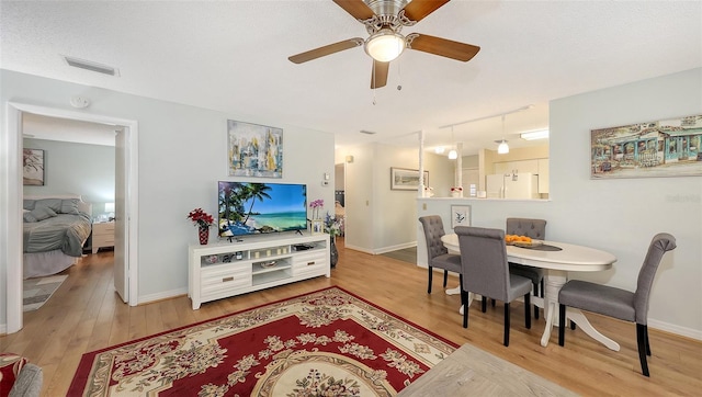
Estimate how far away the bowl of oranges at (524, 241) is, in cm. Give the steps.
Endpoints: (505, 238), (543, 244)
True size ≈ 39.2 cm
Size in pixels = sqrt((543 - 505)^2 + (244 - 238)^2) = 38 px
Focal length ≈ 260 px
Distance = focal length * true size / size in pixels = 260 * 39.2 / 38 = 268.2 cm
